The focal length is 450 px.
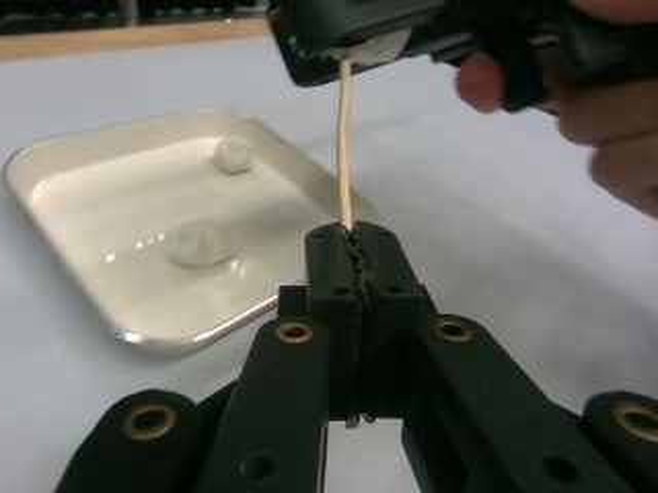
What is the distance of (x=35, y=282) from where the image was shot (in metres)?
0.185

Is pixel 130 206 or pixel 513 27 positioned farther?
pixel 130 206

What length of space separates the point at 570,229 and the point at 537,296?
0.090 metres

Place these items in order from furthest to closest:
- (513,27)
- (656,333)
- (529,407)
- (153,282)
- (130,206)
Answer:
(656,333), (130,206), (153,282), (513,27), (529,407)

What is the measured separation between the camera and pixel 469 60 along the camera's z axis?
152 mm

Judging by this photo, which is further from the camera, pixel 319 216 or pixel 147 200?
pixel 319 216

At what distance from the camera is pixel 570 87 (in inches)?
5.81

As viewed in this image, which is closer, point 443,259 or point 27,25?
point 443,259

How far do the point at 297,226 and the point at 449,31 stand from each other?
0.433 ft

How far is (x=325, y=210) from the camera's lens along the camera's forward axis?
0.870ft

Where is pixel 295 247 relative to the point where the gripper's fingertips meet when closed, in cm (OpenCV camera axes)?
(-2.1, -0.7, 12.2)

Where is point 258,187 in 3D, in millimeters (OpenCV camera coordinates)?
(-43, -35, 267)

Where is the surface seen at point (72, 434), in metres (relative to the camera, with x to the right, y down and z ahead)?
(-0.087, 0.064, 0.146)

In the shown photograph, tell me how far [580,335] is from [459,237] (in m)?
0.084

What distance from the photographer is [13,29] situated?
5.569ft

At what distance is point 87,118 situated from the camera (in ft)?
0.931

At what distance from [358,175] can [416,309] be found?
23.5 centimetres

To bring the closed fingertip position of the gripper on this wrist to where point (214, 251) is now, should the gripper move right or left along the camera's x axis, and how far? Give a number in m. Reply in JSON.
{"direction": "left", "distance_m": 0.059}

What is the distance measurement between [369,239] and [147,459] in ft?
0.208

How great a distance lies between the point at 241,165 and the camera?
0.268 m

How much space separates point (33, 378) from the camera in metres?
0.156

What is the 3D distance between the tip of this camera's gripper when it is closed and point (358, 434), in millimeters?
86

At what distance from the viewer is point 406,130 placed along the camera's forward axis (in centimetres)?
37.3

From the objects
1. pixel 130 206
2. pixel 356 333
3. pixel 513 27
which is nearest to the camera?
pixel 356 333

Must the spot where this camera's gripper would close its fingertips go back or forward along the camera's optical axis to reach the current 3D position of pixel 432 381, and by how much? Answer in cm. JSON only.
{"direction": "back", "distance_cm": 4.7}

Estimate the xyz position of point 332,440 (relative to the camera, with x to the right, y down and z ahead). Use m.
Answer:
(0.001, 0.073, 0.166)

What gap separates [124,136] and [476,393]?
0.255m
